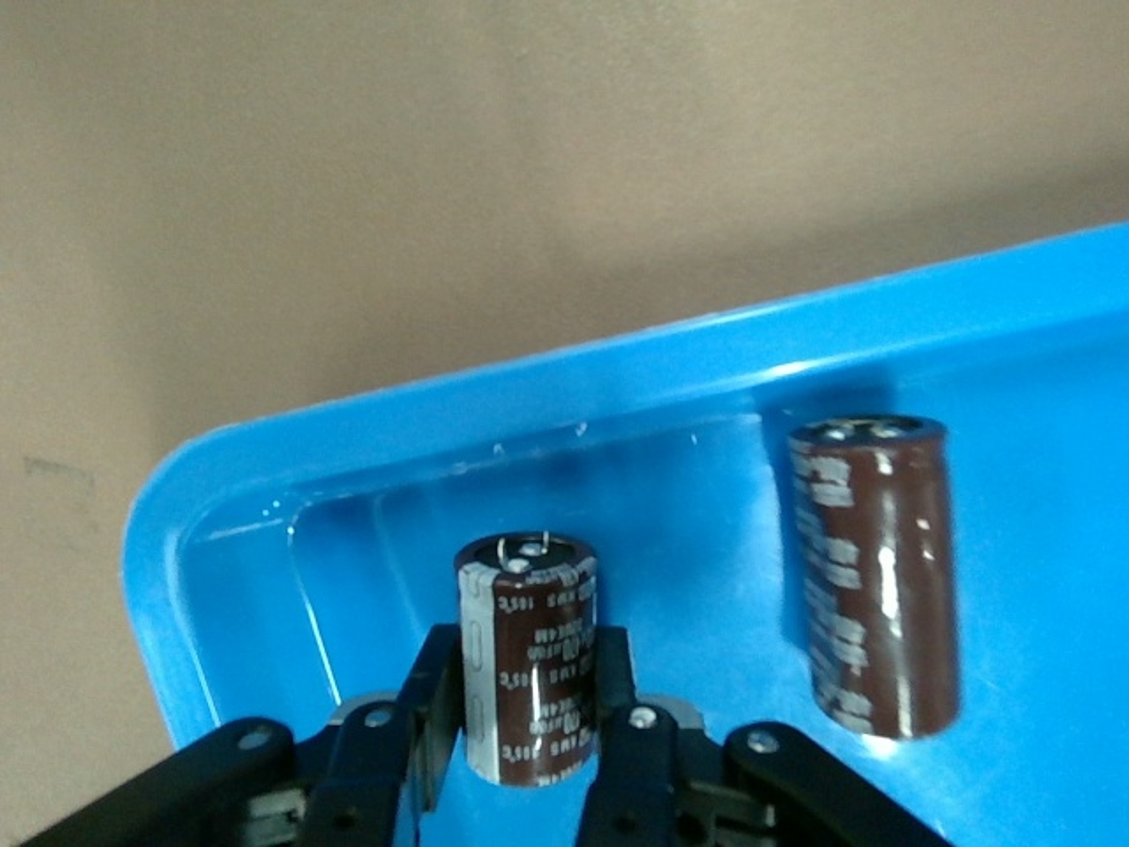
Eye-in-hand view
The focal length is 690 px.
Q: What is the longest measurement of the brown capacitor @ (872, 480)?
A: In real life, the brown capacitor @ (872, 480) is about 0.064 m long.
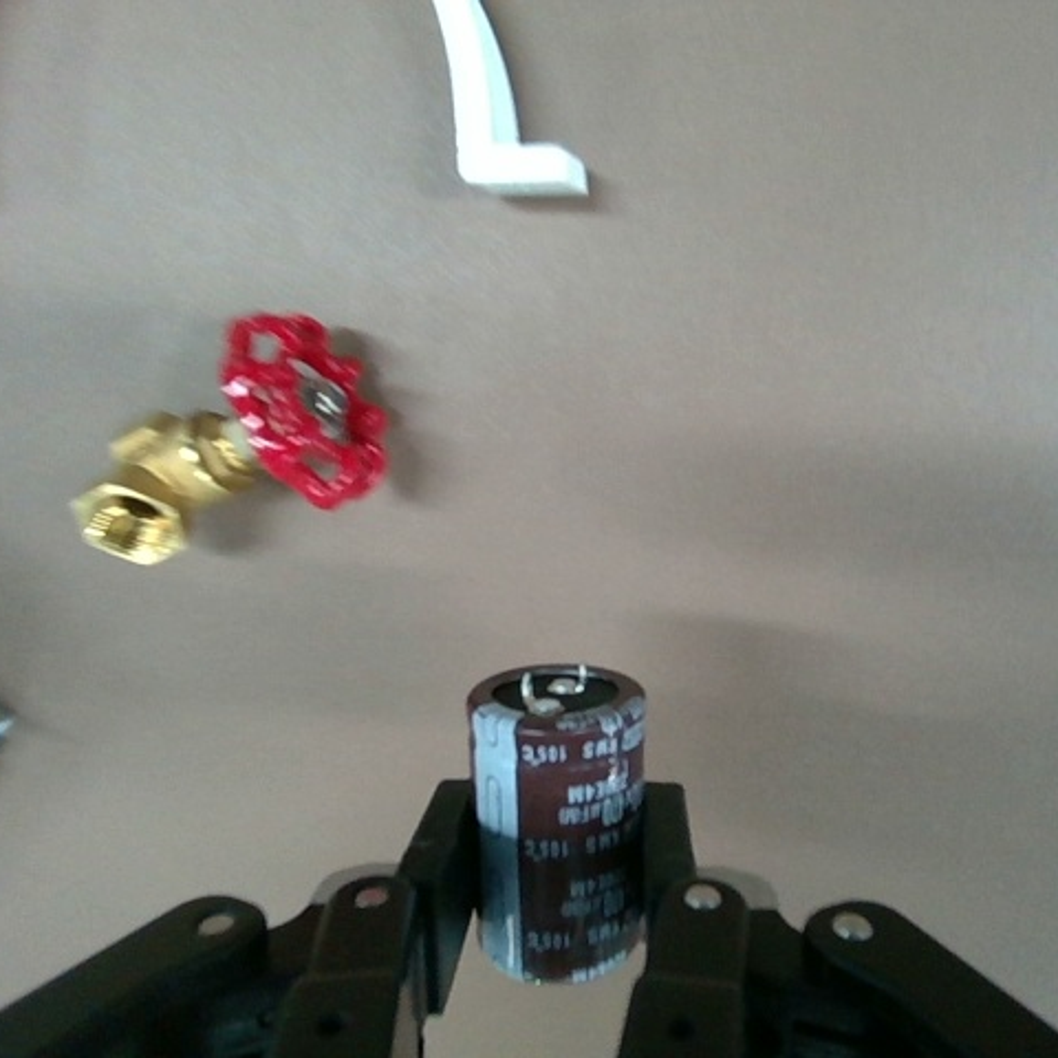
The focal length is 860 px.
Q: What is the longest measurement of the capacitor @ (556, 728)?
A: In real life, the capacitor @ (556, 728) is about 0.051 m long.
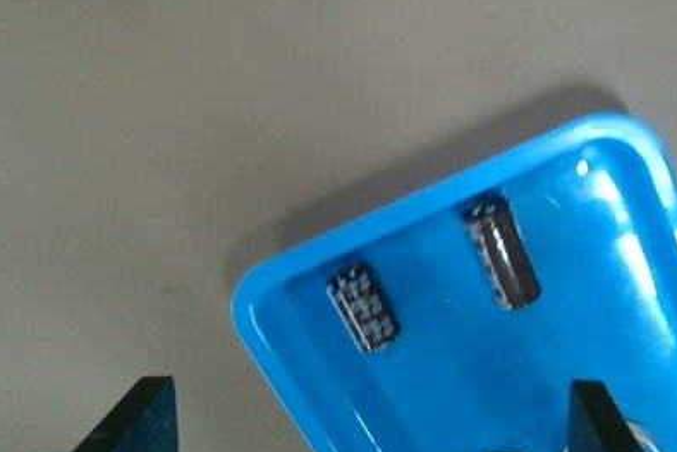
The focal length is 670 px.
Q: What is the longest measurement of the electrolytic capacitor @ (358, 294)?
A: In real life, the electrolytic capacitor @ (358, 294) is about 0.051 m long.
